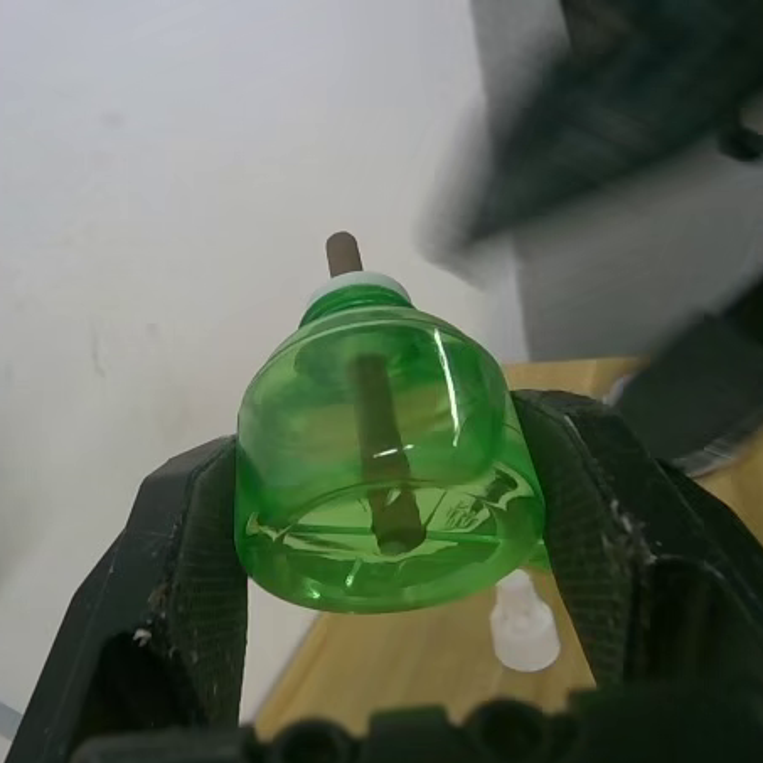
Q: Could you tell me how long the green liquid bottle is in the real world?
A: 5.7 cm
Q: I'm curious how wide the green liquid bottle is.
A: 4.1 cm
Q: Estimate depth: the green liquid bottle.
A: 8.5 cm
